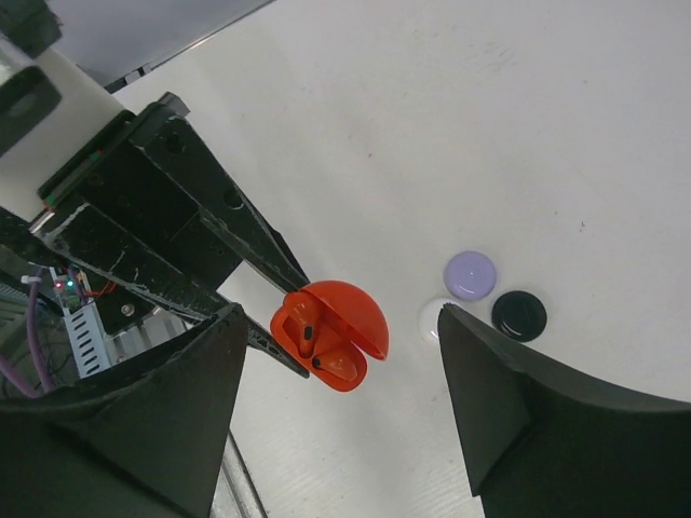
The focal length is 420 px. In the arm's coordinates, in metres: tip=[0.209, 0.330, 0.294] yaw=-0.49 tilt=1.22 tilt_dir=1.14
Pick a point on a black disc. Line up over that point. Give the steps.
Black disc: pixel (519, 313)
Where the gripper would land: (353, 325)
Gap right in the picture ≈ 0.123 m
Gap up in the picture ≈ 0.050 m
Picture right, in the arm's axes = (cos(yaw), sin(yaw)) = (cos(-0.49), sin(-0.49)) = (0.882, -0.471)
Picture up, in the arm's axes = (-sin(yaw), cos(yaw)) = (0.471, 0.882)
Move = gap right × picture right + gap up × picture up = 0.123 × (0.882, -0.471) + 0.050 × (0.471, 0.882) = (0.132, -0.014) m
Target = tip + move = (0.209, 0.330) + (0.132, -0.014) = (0.341, 0.316) m
Length of the move = √(0.132² + (-0.014)²) = 0.133 m
Lined up already (within 0.02 m)? 0.133 ≥ 0.02, so no
